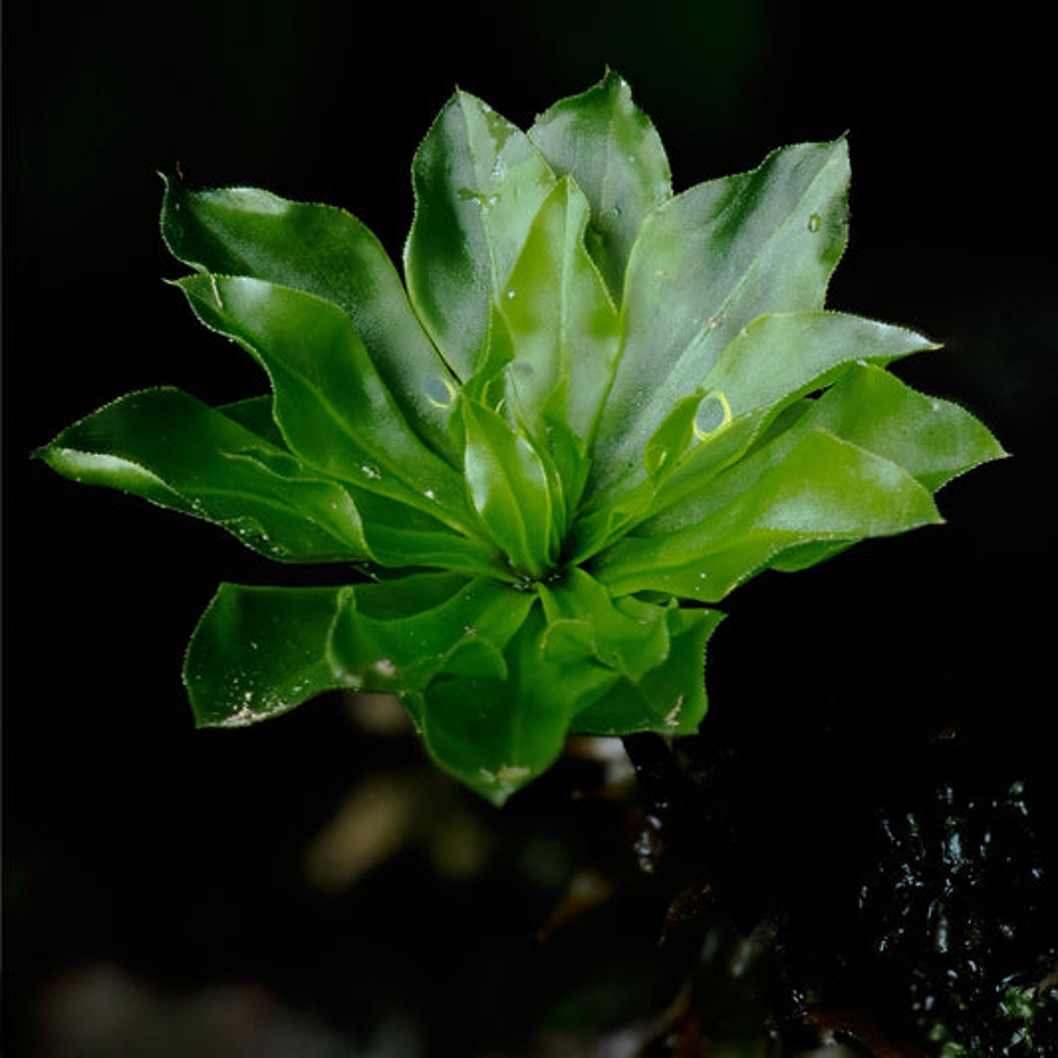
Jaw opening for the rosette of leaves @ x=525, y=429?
1.6 cm, roughly.
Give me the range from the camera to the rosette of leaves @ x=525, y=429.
Maybe 3.1 cm.
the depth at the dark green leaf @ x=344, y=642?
The dark green leaf @ x=344, y=642 sits about 2.8 cm away.
